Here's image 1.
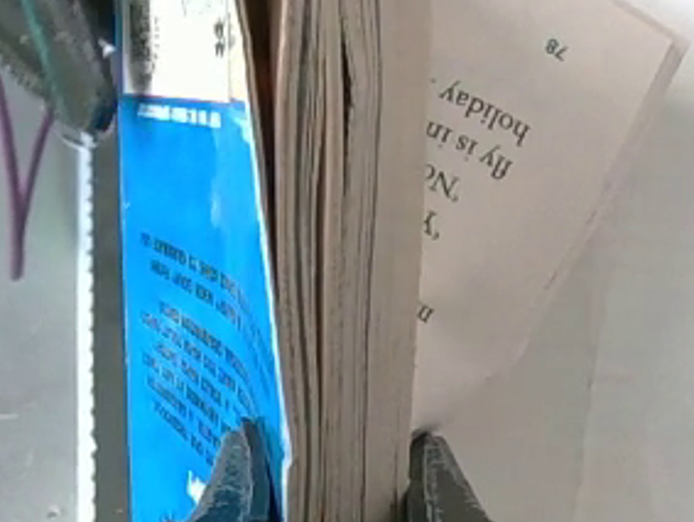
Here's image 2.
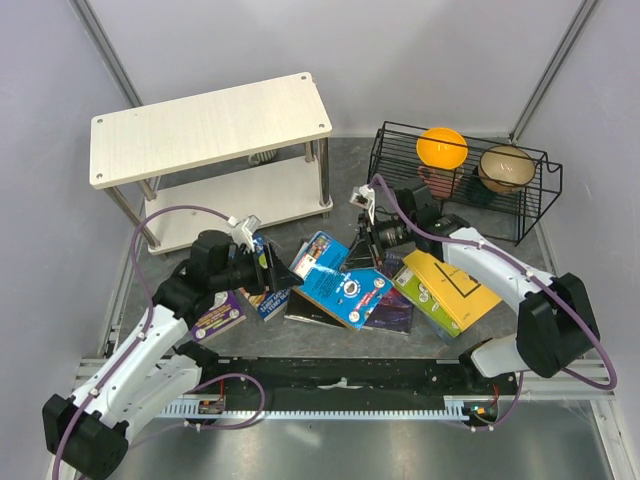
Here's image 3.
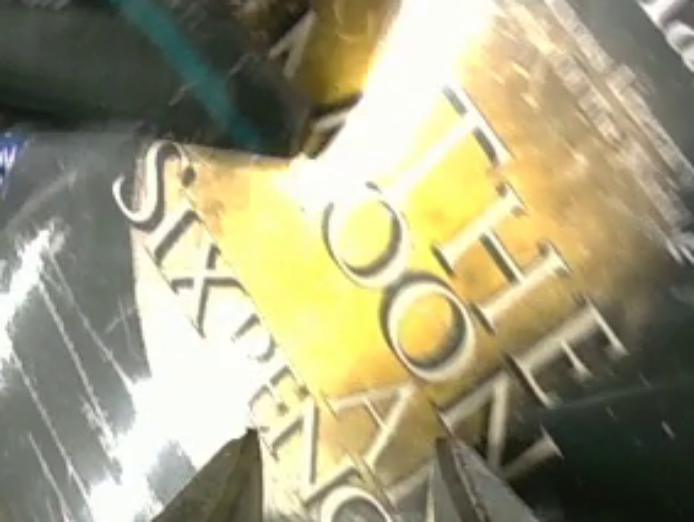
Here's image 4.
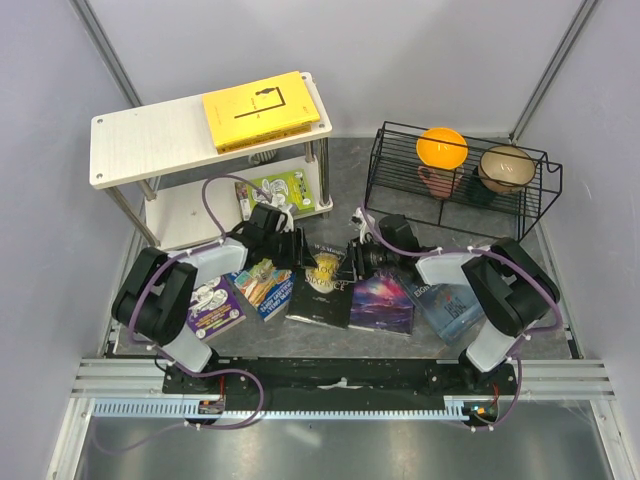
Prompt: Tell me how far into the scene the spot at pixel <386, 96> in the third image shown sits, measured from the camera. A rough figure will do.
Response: 15 cm

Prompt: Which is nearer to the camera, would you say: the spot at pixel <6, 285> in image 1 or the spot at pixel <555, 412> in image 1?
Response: The spot at pixel <555, 412> in image 1

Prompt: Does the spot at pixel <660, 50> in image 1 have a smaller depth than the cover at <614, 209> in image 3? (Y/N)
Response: N

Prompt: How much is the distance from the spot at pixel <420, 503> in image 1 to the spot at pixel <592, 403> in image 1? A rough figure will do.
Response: 7 cm

